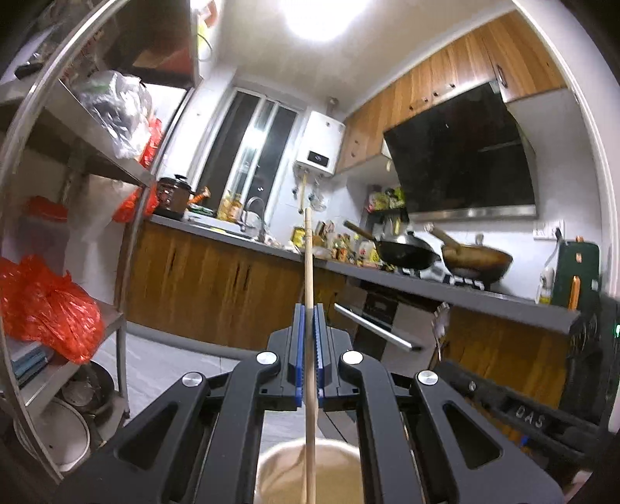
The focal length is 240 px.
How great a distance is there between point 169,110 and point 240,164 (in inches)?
34.76

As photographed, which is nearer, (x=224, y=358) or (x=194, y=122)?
(x=224, y=358)

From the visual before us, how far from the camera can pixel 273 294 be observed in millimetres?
1467

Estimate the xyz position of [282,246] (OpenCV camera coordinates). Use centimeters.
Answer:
(-16.9, -5.2, 162.8)

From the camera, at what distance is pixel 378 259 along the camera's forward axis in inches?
62.65

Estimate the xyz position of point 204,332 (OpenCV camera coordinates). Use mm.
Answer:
(-641, 486, 1328)

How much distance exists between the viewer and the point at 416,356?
0.590 meters

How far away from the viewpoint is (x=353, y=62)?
4.849 feet

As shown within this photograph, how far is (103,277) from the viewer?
94.5 cm

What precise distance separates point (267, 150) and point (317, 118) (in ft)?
1.829

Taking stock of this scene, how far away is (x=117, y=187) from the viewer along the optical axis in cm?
54.6

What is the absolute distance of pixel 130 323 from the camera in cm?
115.6

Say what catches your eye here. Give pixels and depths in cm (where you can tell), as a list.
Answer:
- steel shelf rack [116,171]
- thin wooden chopstick [308,264]
- beige cup [283,473]
- grey counter [446,289]: 53.6 cm

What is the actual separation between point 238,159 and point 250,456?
2.243 metres

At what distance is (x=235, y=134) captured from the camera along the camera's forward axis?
1961 mm

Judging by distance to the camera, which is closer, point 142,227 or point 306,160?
point 142,227

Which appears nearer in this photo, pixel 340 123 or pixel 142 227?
pixel 142 227

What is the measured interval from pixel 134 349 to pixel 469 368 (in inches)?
60.08
